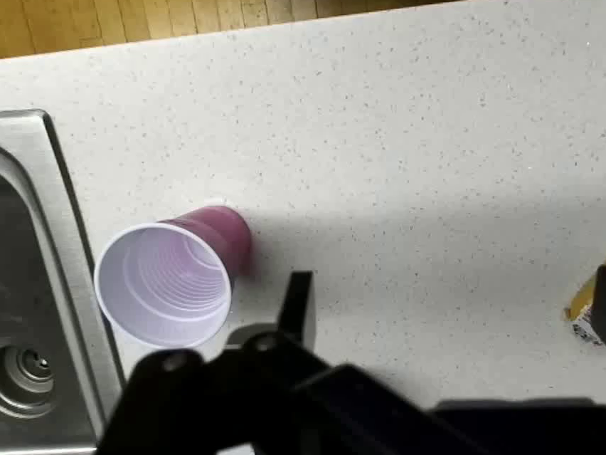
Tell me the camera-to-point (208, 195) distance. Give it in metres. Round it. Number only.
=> 0.46
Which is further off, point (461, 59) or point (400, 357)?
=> point (400, 357)
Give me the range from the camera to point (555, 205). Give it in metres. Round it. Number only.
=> 0.41
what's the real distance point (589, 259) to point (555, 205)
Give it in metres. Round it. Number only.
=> 0.06
